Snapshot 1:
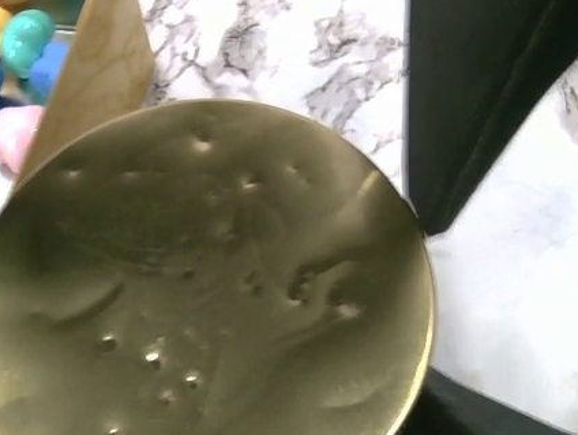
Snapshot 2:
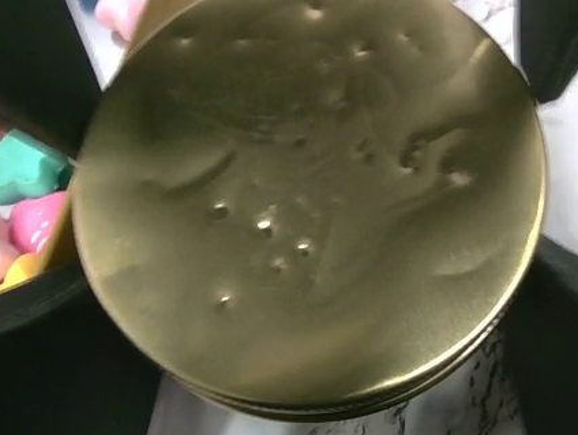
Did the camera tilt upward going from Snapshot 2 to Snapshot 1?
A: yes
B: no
A
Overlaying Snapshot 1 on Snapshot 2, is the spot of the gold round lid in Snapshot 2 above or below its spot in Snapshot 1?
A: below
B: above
B
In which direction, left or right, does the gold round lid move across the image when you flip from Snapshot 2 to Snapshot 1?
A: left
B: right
A
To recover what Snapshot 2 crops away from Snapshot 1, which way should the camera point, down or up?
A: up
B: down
A
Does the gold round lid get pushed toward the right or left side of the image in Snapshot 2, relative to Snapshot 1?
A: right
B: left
A
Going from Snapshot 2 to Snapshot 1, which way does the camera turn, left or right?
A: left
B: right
B
